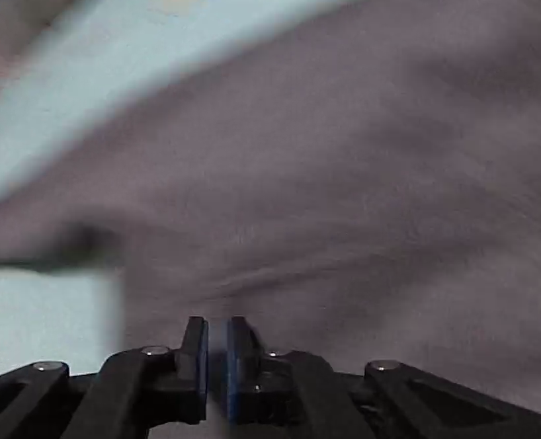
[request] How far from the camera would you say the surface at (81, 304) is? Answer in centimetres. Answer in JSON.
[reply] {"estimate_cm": 26.1}
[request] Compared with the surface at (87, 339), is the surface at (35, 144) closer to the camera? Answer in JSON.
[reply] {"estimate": false}
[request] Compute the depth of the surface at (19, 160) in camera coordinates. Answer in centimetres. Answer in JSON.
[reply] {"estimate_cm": 60.9}
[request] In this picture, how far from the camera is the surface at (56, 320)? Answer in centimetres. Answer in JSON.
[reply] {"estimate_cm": 26.9}
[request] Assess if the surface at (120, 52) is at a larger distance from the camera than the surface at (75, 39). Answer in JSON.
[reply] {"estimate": false}
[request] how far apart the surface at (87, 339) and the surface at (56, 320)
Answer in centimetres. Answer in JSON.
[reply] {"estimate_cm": 4.9}
